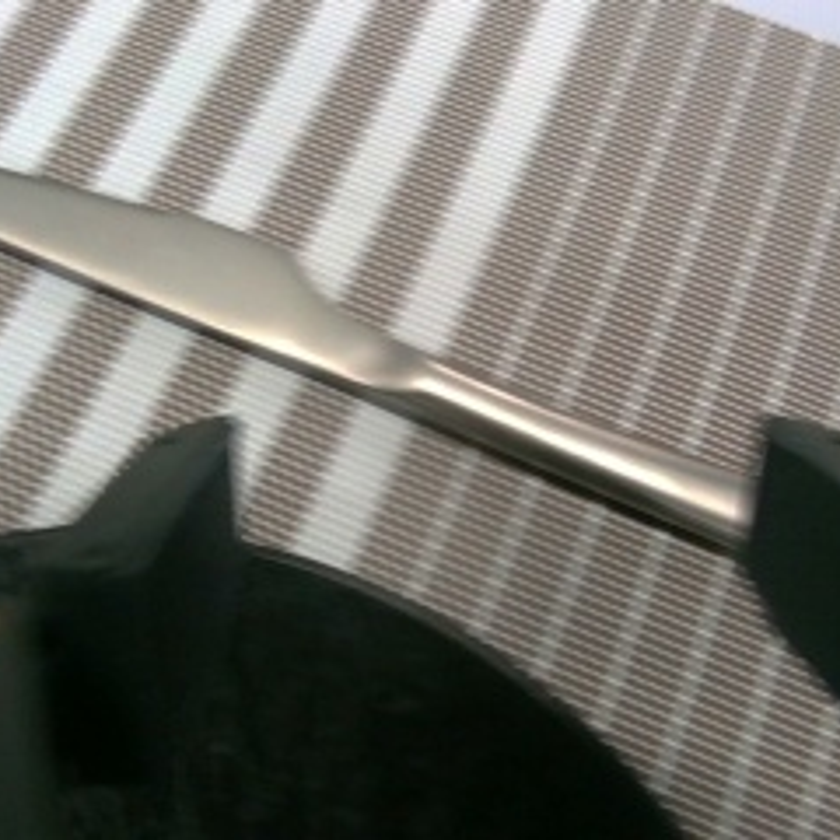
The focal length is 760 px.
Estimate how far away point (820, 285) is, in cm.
15.7
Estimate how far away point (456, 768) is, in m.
0.111
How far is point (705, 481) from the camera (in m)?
0.142
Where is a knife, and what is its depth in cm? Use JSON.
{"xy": [208, 274], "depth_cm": 14.6}
